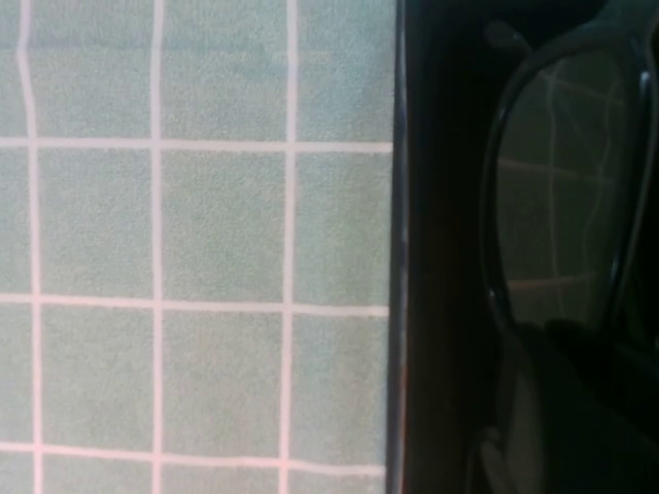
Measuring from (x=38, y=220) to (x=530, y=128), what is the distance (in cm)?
15.9

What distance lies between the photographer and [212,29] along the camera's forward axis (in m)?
0.201

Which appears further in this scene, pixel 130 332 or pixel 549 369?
pixel 130 332

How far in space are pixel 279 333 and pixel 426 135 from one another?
79mm

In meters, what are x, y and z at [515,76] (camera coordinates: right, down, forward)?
(0.052, -0.051, 0.176)

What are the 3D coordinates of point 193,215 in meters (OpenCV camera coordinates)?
(-0.044, -0.015, 0.206)

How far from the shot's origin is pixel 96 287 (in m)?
0.210

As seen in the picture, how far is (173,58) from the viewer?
20.2 cm

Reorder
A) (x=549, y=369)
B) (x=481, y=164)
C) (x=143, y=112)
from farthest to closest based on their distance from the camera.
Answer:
(x=143, y=112)
(x=481, y=164)
(x=549, y=369)

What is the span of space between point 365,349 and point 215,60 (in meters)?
0.105

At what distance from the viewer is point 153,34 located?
0.202m

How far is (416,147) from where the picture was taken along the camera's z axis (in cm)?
18.0

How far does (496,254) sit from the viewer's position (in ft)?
0.589

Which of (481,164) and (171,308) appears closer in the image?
(481,164)

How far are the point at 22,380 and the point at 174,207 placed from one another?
3.16 inches

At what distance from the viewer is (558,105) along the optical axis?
176 millimetres

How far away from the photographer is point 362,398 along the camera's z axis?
0.667 ft

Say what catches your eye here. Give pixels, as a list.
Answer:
- black-framed glasses (556, 206)
